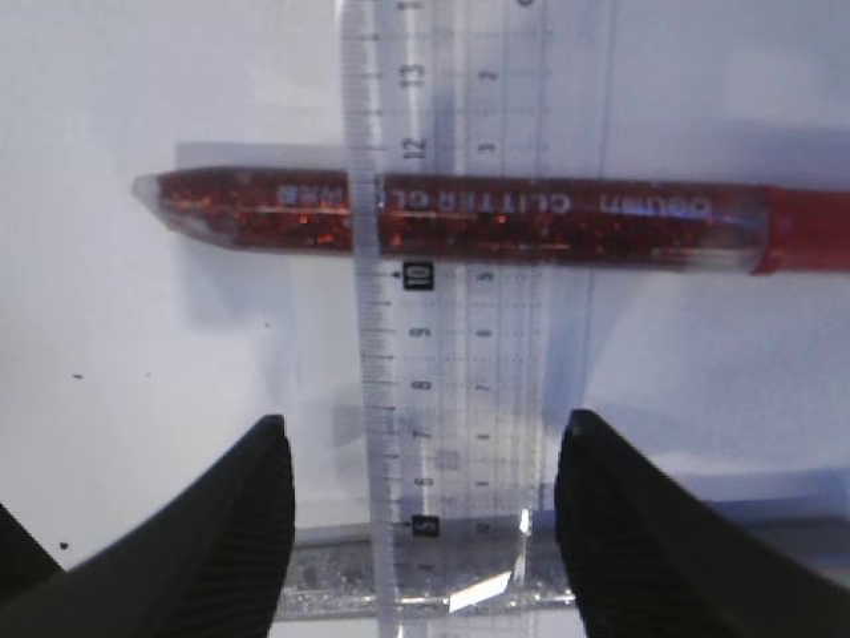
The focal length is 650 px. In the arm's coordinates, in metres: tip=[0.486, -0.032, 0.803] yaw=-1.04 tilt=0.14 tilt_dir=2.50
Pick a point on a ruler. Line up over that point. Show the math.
Ruler: pixel (445, 334)
Going straight down, the gripper lands at: (422, 425)
Gap right in the image ~ 0.003 m
Gap up in the image ~ 0.018 m
Image right, in the arm's axes = (cos(yaw), sin(yaw)) = (cos(-1.04), sin(-1.04)) = (0.506, -0.862)
Image up, in the arm's axes = (-sin(yaw), cos(yaw)) = (0.862, 0.506)
Move = gap right * image right + gap up * image up = 0.003 * (0.506, -0.862) + 0.018 * (0.862, 0.506) = (0.017, 0.007) m
Goal = tip + move = (0.486, -0.032) + (0.017, 0.007) = (0.503, -0.025) m
Distance to move = sqrt(0.017**2 + 0.007**2) = 0.018 m
Lined up already (within 0.02 m)? 0.018 < 0.02, so yes
